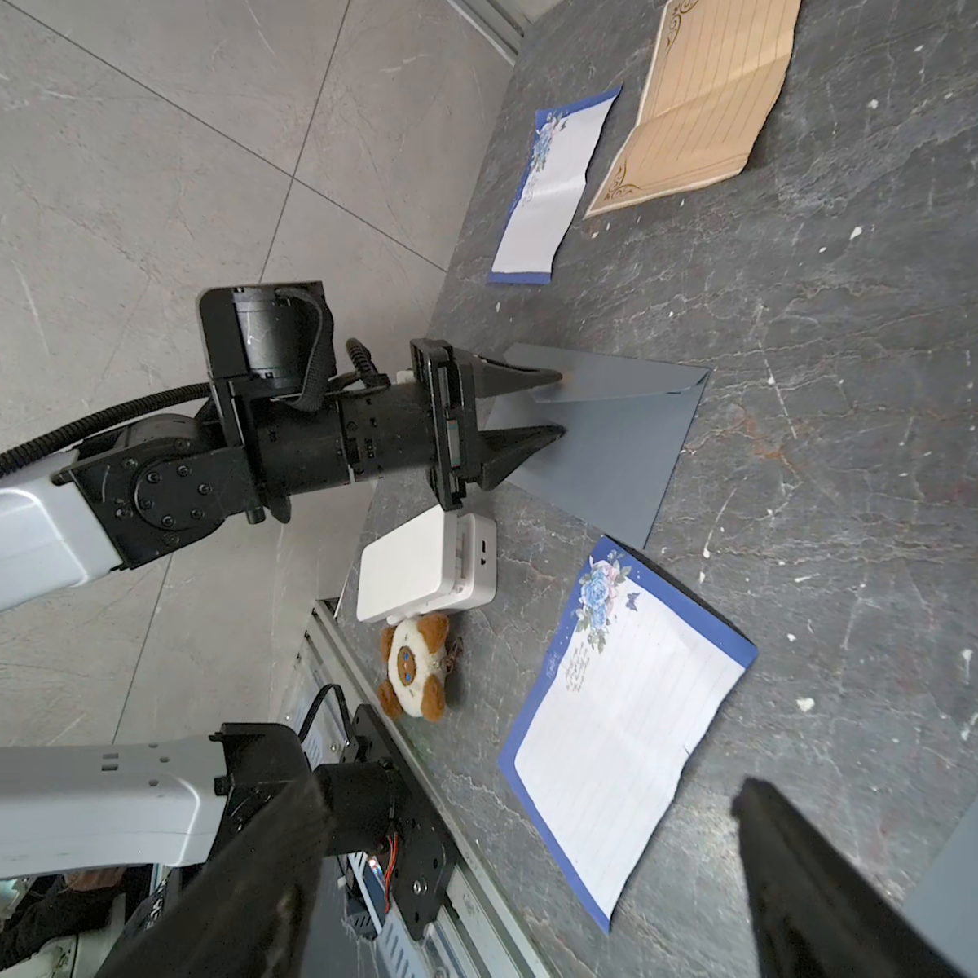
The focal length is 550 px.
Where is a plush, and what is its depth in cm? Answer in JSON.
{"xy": [417, 657], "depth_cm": 43.5}
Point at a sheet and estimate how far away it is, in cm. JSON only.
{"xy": [640, 670], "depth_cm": 31.2}
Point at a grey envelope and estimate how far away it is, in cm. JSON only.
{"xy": [624, 405], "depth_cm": 37.4}
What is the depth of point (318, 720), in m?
0.614
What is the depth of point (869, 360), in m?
0.259
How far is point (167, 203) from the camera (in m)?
0.547
